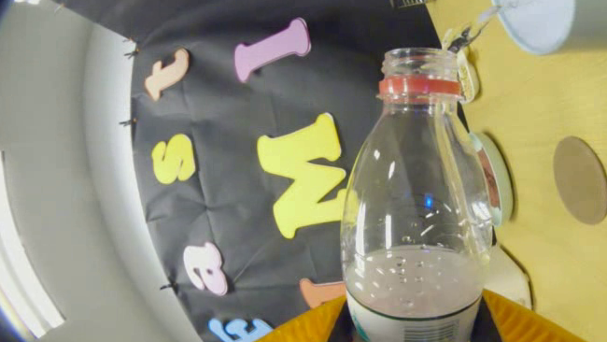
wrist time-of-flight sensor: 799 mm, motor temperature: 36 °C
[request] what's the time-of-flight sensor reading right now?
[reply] the time-of-flight sensor reads 799 mm.
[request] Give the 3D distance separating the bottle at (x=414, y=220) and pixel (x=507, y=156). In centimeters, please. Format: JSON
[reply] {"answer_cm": 40.3}
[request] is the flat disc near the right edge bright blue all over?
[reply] no, the flat disc near the right edge is brown.
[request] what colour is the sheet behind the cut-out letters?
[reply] black
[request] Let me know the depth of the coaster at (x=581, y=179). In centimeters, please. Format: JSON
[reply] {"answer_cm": 20.2}
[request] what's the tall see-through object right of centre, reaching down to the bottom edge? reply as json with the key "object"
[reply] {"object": "plastic bottle"}
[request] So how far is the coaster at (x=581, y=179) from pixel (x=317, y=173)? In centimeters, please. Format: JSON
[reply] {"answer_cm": 74.2}
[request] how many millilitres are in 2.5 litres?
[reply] there are 2500 millilitres in 2.5 litres.
